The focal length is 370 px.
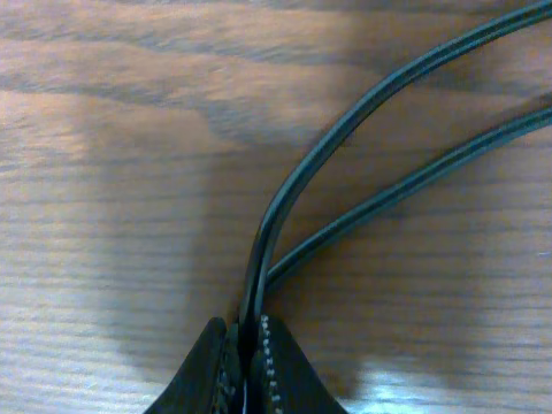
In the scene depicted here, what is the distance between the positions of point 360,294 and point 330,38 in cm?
6.4

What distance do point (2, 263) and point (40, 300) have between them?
0.63 inches

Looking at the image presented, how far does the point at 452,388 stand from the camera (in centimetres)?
9.4

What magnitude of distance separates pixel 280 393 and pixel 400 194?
0.054 metres

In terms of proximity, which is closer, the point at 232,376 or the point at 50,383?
the point at 232,376

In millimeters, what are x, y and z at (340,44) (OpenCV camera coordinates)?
(16, -40, 92)

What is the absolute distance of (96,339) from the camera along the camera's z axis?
102mm

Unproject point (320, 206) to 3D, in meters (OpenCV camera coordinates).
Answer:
(0.011, 0.000, 0.094)

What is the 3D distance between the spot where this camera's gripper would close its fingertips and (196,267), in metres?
0.022

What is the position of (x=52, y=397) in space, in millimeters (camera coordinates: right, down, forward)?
(-66, 56, 104)

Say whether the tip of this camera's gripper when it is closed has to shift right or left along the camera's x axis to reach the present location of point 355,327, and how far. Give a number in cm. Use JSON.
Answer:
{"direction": "right", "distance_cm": 2.8}

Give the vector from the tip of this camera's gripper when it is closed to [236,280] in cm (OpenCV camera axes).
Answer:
(-0.2, -1.5, 0.3)

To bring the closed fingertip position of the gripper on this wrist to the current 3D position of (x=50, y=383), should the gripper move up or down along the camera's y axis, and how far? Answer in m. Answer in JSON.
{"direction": "down", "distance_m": 0.018}

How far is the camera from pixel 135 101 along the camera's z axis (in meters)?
0.097

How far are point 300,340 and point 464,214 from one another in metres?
0.051

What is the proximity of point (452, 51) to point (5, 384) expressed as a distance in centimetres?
15.3

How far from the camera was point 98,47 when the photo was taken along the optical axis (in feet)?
0.320

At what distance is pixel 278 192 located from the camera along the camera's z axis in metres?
0.095

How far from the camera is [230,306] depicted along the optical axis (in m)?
0.098

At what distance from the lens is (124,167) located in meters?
0.099

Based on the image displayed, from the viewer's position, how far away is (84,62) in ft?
0.322

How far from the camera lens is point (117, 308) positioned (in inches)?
3.97
